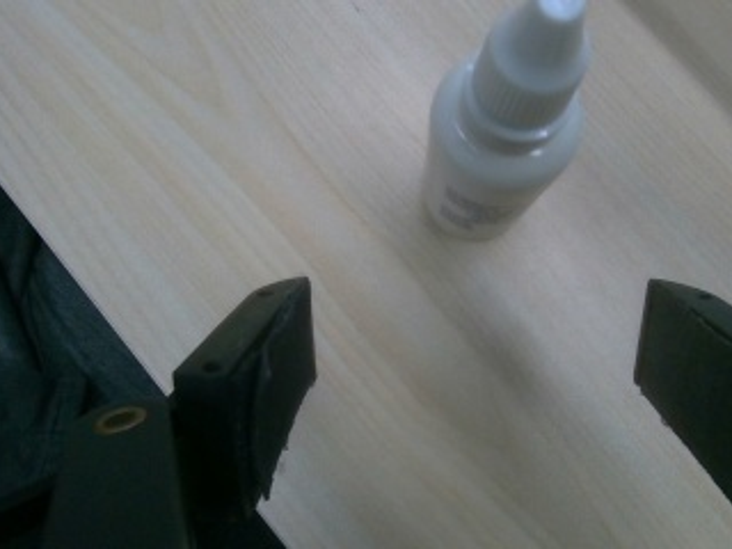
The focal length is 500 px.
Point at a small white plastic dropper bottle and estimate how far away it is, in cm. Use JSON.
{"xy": [506, 126], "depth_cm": 8.5}
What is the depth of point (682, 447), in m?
0.140
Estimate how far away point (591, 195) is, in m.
0.148
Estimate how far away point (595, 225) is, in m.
0.146
